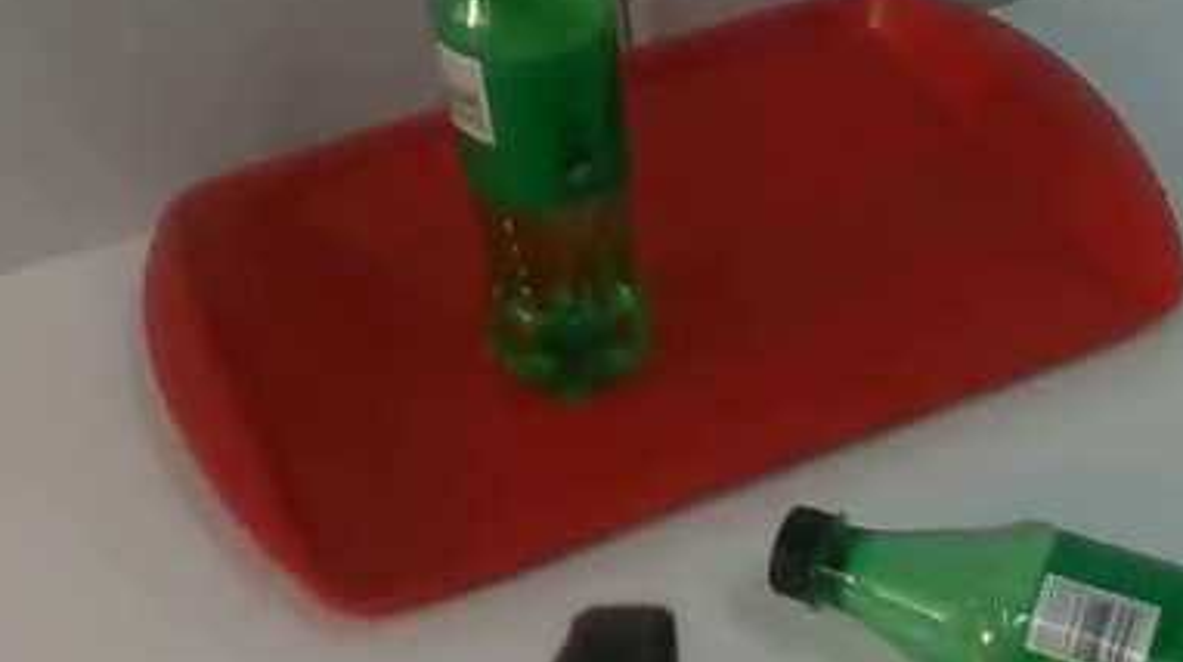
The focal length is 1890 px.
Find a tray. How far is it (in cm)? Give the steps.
Position in the image: (899, 208)
Edge pixels: (186, 441), (1109, 106)
Apparent size = √((1109 - 186)² + (441 - 106)²) = 982 px
True size ≈ 38.6 cm
Depth = focal length × true size / apparent size = 1890 × 38.6 / 982 = 74.3 cm
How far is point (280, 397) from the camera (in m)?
0.699
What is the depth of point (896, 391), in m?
0.690
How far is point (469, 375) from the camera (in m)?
0.708
